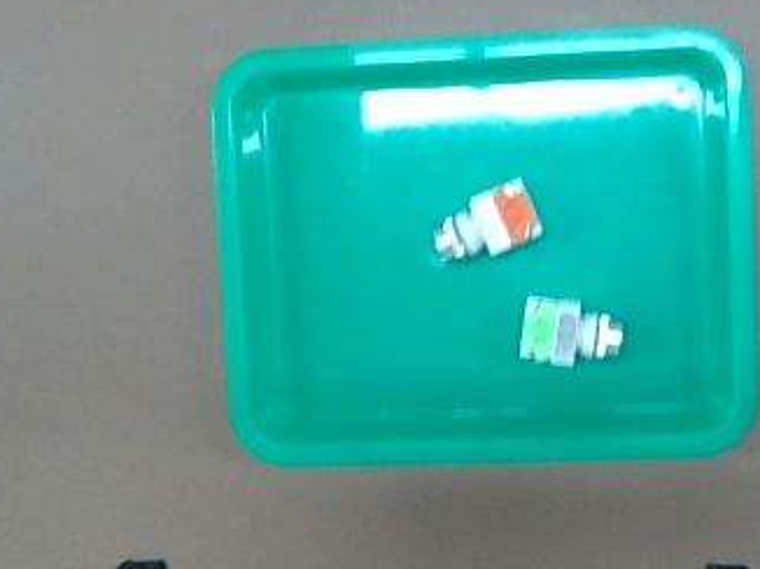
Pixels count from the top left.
Q1. width of the green tray at column 374, row 350? Reply in plain English.
A1. Roughly 334mm.

